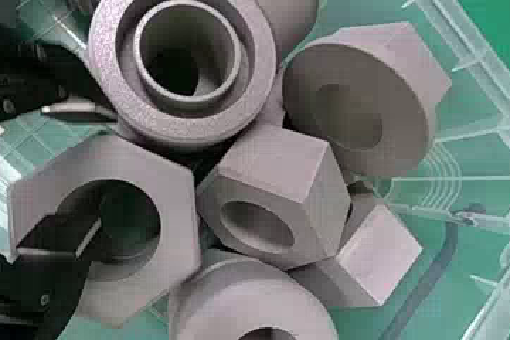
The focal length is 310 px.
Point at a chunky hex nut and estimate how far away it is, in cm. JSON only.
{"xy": [274, 200], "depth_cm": 16.4}
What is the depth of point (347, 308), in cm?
22.7
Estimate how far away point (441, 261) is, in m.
0.200
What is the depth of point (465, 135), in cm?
20.6
